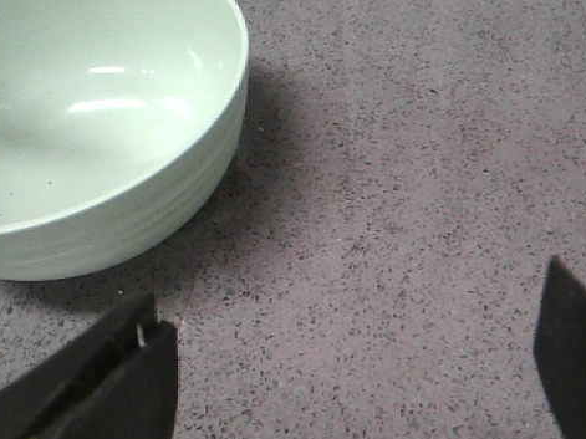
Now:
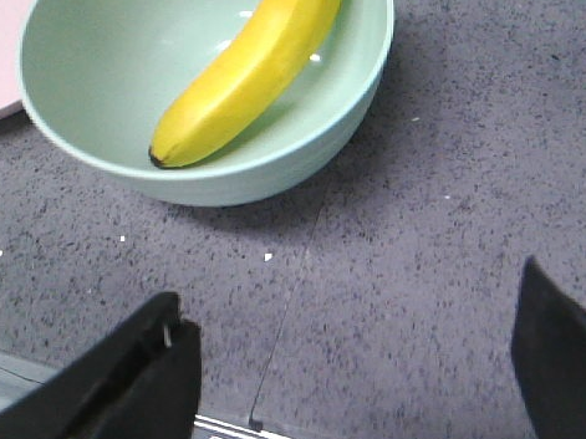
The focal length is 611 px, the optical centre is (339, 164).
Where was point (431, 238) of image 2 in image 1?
[324, 286]
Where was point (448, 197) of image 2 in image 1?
[340, 239]
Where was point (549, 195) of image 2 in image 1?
[445, 224]
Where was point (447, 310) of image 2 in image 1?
[349, 364]
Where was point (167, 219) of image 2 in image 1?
[12, 309]
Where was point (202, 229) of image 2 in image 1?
[54, 314]
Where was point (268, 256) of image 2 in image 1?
hidden
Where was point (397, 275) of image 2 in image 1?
[289, 333]
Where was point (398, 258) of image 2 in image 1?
[289, 313]
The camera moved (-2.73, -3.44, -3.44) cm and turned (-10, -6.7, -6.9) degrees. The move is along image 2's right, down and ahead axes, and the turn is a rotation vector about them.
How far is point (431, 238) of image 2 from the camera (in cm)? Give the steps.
Match in image 1: (324, 286)
Lens distortion: small
Without the rotation = (324, 286) rotated by (10, 6.7, 6.9) degrees = (387, 180)
Shift in y = 180 - 238 = -58 px
Pixels from centre = 180 - 164 = 16 px
Depth = (focal length * move down - pixels from centre * move ahead) / shift = (611 * (-3.44) - 16 * (-3.44)) / (-58) = (-2101.84 - (-55.04)) / (-58) = -2046.8 / (-58) = 35.3 cm
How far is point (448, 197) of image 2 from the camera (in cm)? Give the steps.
Match in image 1: (340, 239)
Lens distortion: small
Without the rotation = (340, 239) rotated by (10, 6.7, 6.9) degrees = (409, 136)
Shift in y = 136 - 197 = -61 px
Pixels from centre = 136 - 164 = -28 px
Depth = (focal length * move down - pixels from centre * move ahead) / shift = (611 * (-3.44) - (-28) * (-3.44)) / (-61) = (-2101.84 - 96.32) / (-61) = -2198.16 / (-61) = 36.0 cm
